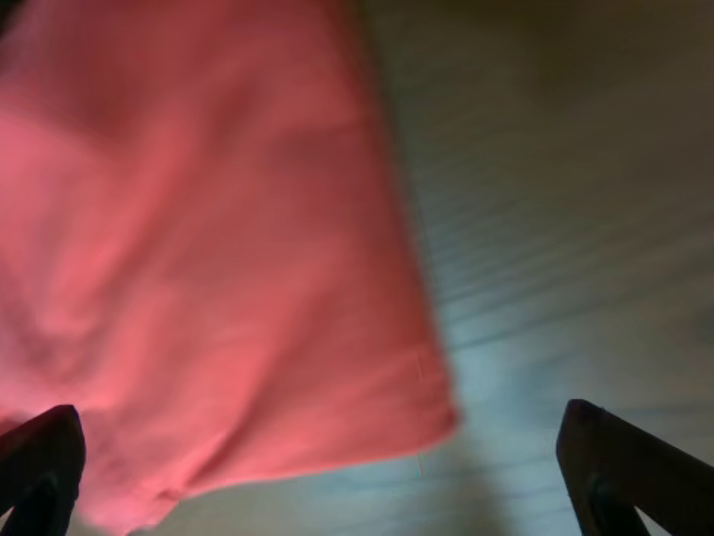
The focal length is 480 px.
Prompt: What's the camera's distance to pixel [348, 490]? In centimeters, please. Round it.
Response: 23 cm

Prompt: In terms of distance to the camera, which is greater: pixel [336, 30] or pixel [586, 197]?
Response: pixel [586, 197]

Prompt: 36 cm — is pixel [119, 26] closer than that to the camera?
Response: yes

